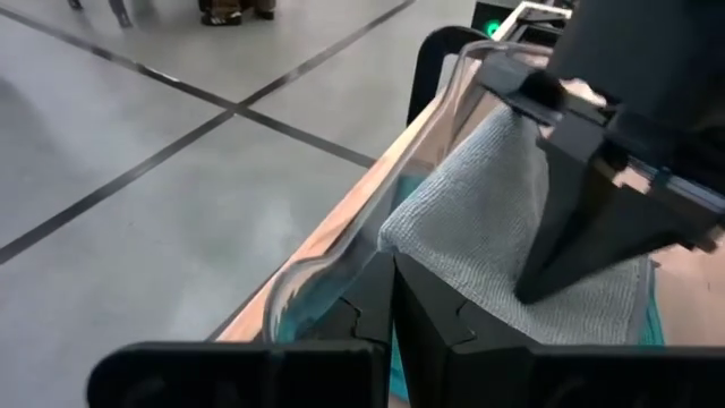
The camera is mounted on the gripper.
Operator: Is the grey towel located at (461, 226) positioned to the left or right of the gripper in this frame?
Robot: Right.
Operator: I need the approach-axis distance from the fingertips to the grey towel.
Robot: 6.4 centimetres.
